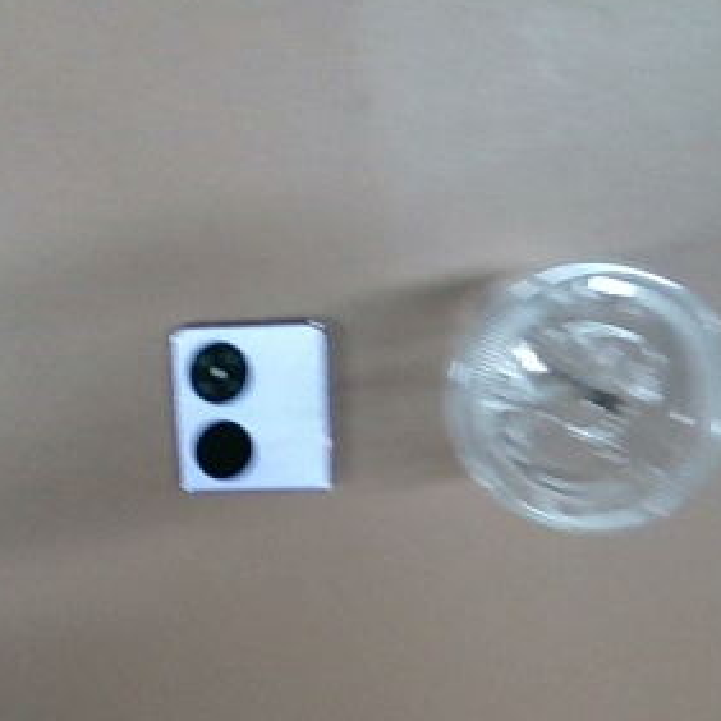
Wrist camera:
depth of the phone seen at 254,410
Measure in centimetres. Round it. About 49 cm from the camera.
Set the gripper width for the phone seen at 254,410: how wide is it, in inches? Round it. About 3 in across.
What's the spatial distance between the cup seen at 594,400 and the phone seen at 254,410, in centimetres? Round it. Around 19 cm.
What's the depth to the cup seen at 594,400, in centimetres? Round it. About 35 cm.
